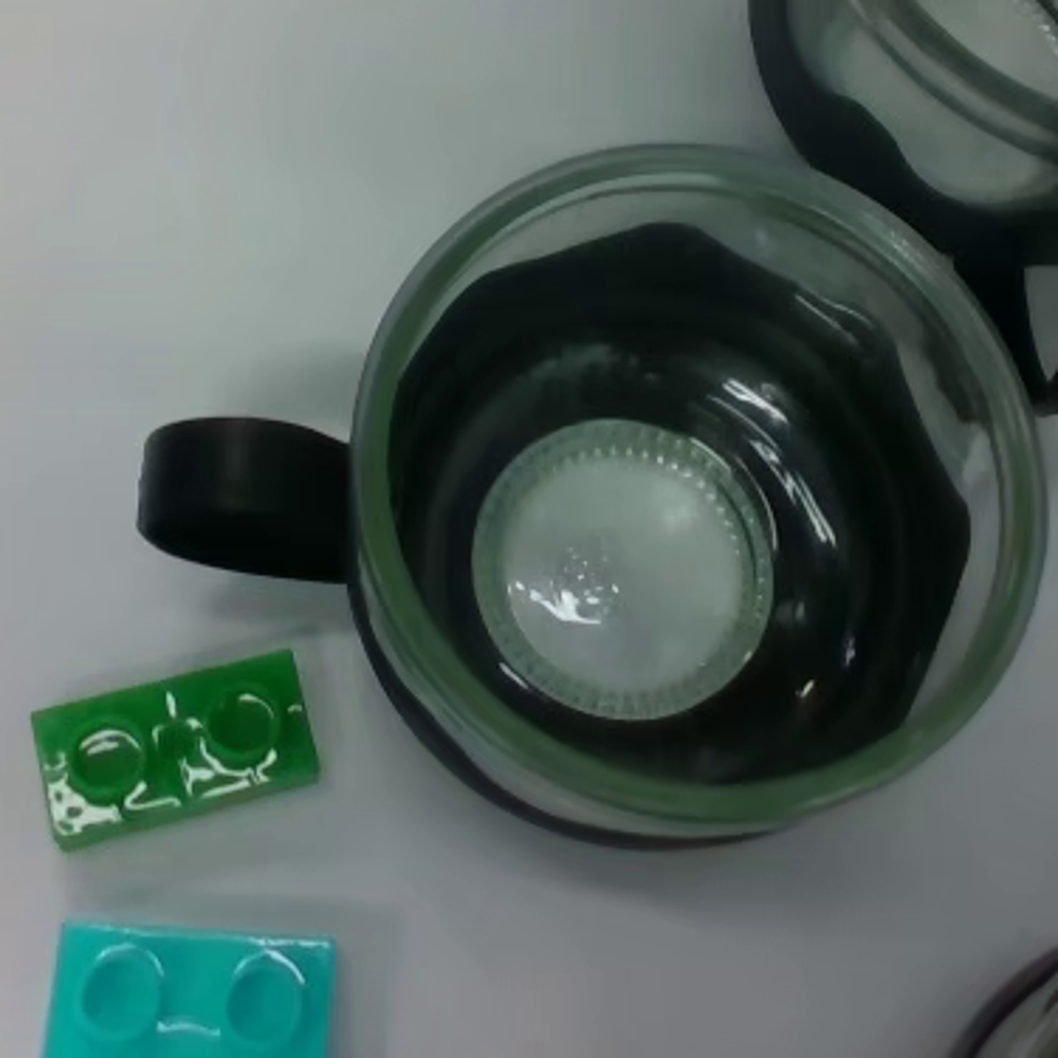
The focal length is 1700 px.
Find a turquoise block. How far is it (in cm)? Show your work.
Position in the image: (136, 988)
Edge pixels: (55, 990), (331, 990)
Apparent size = 331 - 55 = 276 px
True size ≈ 3.1 cm
Distance = focal length × true size / apparent size = 1700 × 3.1 / 276 = 19.1 cm
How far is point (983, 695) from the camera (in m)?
0.182
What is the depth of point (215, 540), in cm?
19.8
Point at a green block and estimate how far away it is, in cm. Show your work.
Position in the image: (136, 760)
Edge pixels: (43, 782), (306, 717)
Apparent size = √((306 - 43)² + (782 - 717)²) = 271 px
True size ≈ 3.1 cm
Distance = focal length × true size / apparent size = 1700 × 3.1 / 271 = 19.4 cm
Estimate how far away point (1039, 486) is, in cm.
19.0
